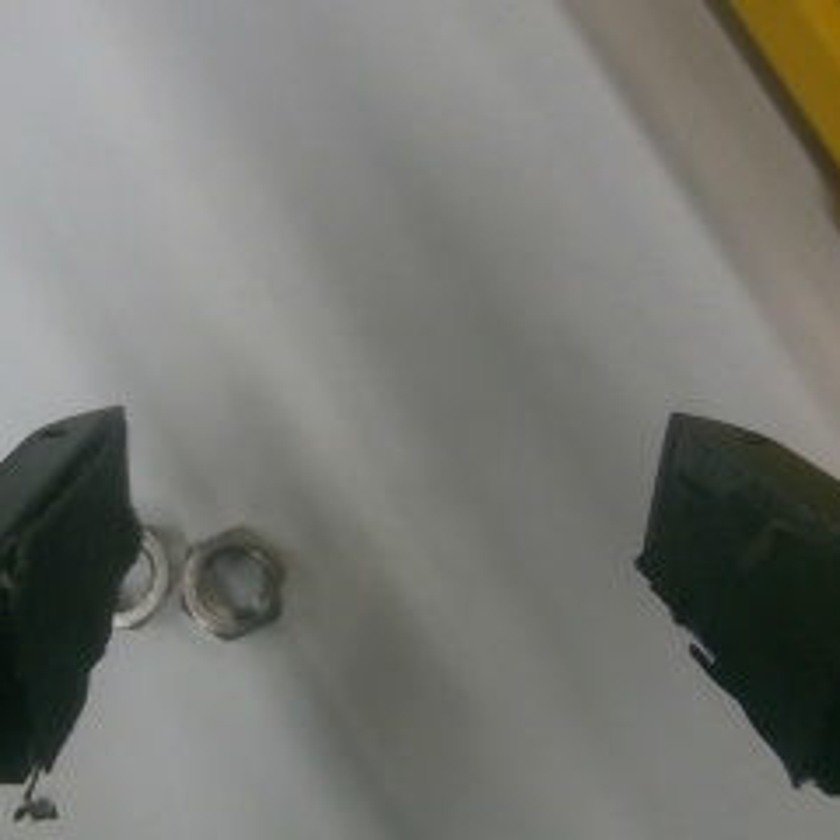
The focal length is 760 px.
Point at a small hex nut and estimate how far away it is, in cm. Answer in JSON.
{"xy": [229, 621], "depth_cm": 15.7}
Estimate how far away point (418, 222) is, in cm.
18.0
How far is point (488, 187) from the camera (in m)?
0.18
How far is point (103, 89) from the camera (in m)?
0.18
